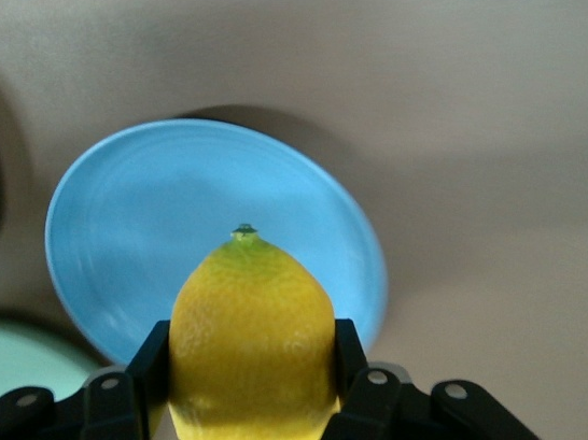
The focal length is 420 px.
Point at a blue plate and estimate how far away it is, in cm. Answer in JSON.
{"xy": [162, 192], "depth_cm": 25.2}
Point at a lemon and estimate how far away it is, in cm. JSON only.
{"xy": [252, 324], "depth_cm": 12.4}
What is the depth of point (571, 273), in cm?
23.9
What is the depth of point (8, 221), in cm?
28.6
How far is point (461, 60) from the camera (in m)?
0.202
